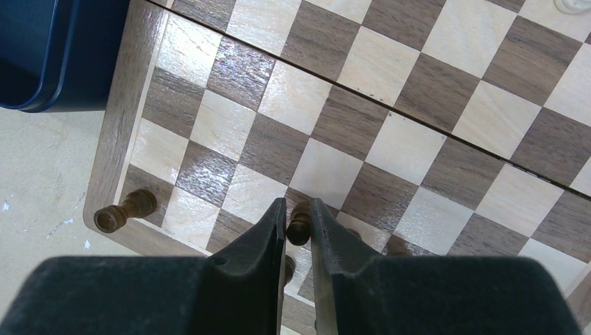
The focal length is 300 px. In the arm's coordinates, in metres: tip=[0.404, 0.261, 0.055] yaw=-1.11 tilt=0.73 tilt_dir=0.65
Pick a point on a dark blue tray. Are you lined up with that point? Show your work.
Dark blue tray: at (60, 34)
Where the gripper would land if it went straight down: (303, 195)
Gap right in the image ≈ -0.104 m
Gap up in the image ≈ 0.079 m
Image right, in the arm's axes = (cos(yaw), sin(yaw)) = (cos(-1.11), sin(-1.11)) = (0.445, -0.896)
Image up, in the arm's axes = (-sin(yaw), cos(yaw)) = (0.896, 0.445)
Move = gap right · image right + gap up · image up = -0.104 · (0.445, -0.896) + 0.079 · (0.896, 0.445) = (0.025, 0.128) m
New position = tip + move = (0.404, 0.261) + (0.025, 0.128) = (0.429, 0.389) m
Length of the move = √(0.025² + 0.128²) = 0.130 m
Lined up (within 0.02 m)? 0.130 ≥ 0.02, so no
